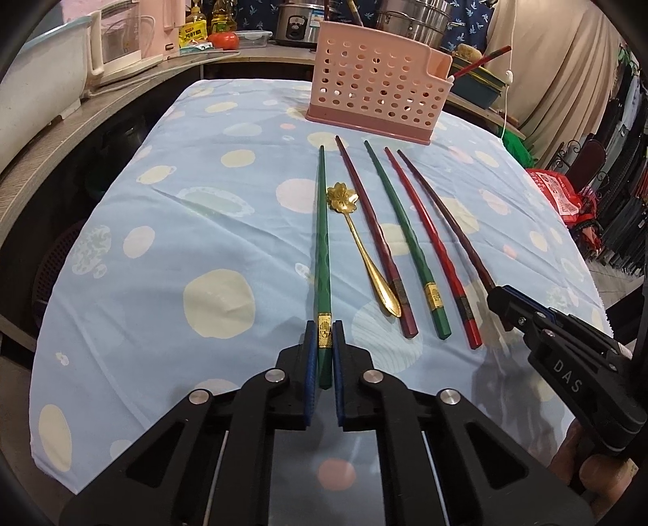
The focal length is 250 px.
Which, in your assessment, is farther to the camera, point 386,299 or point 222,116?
point 222,116

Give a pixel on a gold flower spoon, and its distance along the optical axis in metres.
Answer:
[357,239], 0.183 metres

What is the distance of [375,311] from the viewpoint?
151mm

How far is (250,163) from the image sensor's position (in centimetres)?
22.2

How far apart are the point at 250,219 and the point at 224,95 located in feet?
1.084

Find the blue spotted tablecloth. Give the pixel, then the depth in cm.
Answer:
(161, 251), 15.2 cm

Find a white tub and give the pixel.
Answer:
[36, 89]

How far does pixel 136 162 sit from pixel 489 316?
384mm

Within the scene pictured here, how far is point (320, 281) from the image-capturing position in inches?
6.06

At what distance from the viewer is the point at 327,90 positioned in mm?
268

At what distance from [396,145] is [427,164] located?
0.158 ft

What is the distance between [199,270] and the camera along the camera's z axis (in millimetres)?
149

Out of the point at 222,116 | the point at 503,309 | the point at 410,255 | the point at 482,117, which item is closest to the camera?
the point at 503,309

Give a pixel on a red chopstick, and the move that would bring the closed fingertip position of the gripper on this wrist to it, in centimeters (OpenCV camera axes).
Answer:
[438, 242], offset (9.5, -5.2, 6.1)

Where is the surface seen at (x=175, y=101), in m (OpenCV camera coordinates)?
(-0.277, -0.301, 0.330)

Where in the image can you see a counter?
(60, 134)

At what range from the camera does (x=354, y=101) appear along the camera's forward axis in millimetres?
275

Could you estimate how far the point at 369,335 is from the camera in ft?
0.465

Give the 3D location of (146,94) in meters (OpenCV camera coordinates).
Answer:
(-0.398, -0.378, 0.352)

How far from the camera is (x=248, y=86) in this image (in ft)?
1.244

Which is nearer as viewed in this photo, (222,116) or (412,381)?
(412,381)

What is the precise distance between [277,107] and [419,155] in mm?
219

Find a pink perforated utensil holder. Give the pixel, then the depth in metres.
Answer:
[376, 84], 0.251 metres
